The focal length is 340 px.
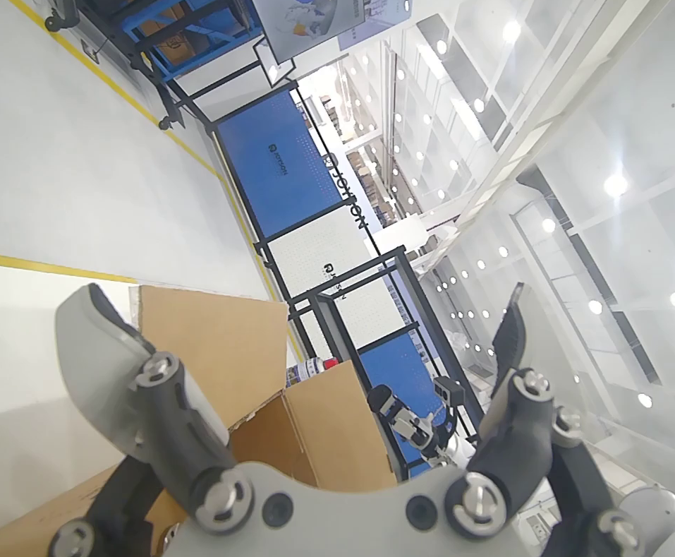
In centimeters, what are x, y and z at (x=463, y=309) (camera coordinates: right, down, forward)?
(270.6, 67.0, 718.9)

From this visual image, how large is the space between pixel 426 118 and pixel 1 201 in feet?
22.54

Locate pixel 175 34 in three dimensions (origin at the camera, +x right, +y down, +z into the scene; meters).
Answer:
(-1.241, -1.855, 2.499)

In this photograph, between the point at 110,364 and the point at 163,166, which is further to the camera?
the point at 163,166

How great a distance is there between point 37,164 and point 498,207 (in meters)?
7.41

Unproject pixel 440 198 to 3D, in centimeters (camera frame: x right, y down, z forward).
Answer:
(217.1, -169.4, 701.5)

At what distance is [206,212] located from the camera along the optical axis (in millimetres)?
2737

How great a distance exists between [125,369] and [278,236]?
349.2cm

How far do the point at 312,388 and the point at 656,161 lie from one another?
6.04 meters

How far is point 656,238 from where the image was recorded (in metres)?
4.51

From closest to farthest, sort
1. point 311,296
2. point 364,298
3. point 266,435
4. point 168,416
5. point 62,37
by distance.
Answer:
point 168,416 → point 266,435 → point 311,296 → point 62,37 → point 364,298

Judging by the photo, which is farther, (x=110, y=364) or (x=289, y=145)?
(x=289, y=145)

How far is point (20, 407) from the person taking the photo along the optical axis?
0.29m

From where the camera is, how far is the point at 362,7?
8.935 ft

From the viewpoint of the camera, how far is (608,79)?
4419 mm

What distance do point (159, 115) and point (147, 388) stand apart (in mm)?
3216

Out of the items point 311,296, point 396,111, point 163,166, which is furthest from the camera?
point 396,111

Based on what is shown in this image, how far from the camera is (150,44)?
2490mm

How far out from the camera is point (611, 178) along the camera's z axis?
15.699ft

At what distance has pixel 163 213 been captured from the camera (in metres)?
2.09

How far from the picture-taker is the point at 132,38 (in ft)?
7.93

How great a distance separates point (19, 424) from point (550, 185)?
22.294 feet
